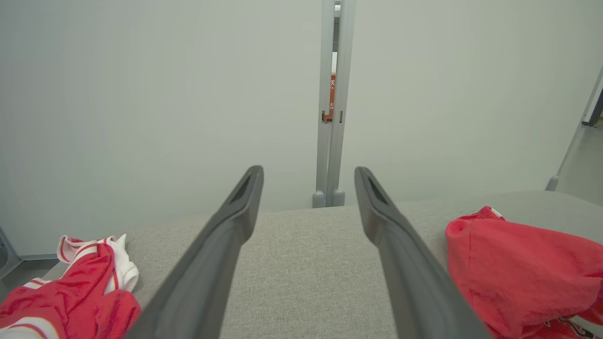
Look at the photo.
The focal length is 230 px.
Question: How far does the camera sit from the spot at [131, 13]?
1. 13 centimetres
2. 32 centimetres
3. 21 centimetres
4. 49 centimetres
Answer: 4

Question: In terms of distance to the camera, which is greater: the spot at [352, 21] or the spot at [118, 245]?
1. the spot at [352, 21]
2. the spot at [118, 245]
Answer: 1

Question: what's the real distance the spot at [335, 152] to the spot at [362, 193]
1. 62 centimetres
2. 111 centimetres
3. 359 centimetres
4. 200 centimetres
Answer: 1

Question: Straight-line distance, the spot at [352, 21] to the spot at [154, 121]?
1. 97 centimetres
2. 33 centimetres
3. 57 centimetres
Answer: 3

